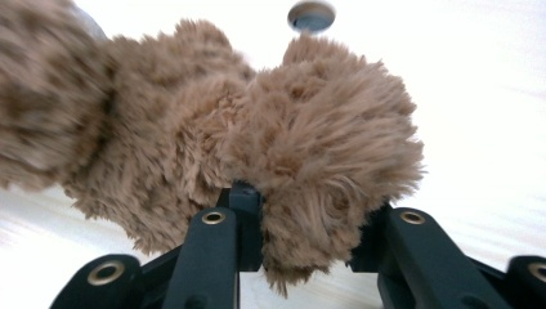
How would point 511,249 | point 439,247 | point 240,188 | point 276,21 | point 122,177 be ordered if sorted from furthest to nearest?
1. point 276,21
2. point 511,249
3. point 122,177
4. point 240,188
5. point 439,247

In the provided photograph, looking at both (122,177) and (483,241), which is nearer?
(122,177)

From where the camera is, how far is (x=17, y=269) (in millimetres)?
222

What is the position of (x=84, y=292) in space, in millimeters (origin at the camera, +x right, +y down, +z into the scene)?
(-34, 25, 51)

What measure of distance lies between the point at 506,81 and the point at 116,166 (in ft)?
0.98

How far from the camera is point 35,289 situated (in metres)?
0.21

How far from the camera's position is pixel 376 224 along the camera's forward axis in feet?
0.26

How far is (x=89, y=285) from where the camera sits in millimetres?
53

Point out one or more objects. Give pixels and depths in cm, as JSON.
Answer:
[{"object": "plush", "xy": [316, 168], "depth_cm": 8.0}]

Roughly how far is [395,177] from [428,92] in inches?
7.77

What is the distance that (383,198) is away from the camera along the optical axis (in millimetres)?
79

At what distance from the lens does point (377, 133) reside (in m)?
0.08

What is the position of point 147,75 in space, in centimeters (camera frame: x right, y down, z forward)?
(-5.5, -3.4, 12.2)

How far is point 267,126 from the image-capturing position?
86mm

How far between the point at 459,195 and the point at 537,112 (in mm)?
99

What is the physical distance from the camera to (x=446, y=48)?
0.26 m

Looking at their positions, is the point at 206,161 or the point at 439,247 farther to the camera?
the point at 206,161

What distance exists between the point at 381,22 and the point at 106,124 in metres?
0.27
